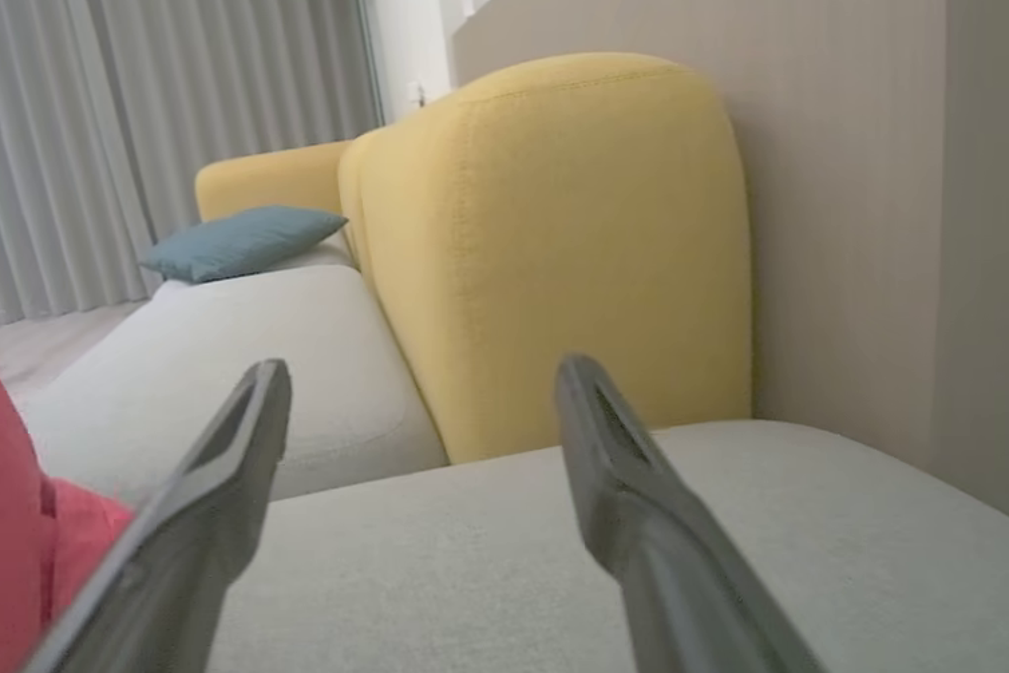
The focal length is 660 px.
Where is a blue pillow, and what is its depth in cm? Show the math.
Position in the image: (237, 244)
Edges: (154, 270), (336, 215)
Span in pixels = √((336 − 154)² + (270 − 215)²) = 190 px
True span ≈ 52.4 cm
Distance = focal length × true span ÷ span in pixels = 660 × 52.4 ÷ 190 = 182.0 cm
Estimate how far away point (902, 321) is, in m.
0.49
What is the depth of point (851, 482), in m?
0.41
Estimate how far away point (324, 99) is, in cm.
363.5
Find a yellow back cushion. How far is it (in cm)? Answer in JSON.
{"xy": [547, 197], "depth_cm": 57.3}
